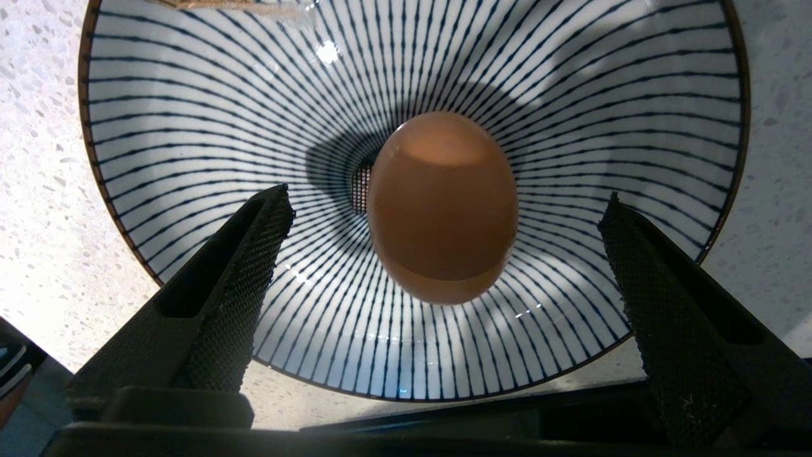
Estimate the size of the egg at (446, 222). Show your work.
True size: about 5.3 cm
Edges: (423, 114), (463, 302)
Size in pixels = sqrt((463 - 423)^2 + (302 - 114)^2) = 192 px
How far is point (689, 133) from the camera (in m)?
0.11
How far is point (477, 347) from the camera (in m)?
0.17
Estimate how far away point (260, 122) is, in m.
0.13
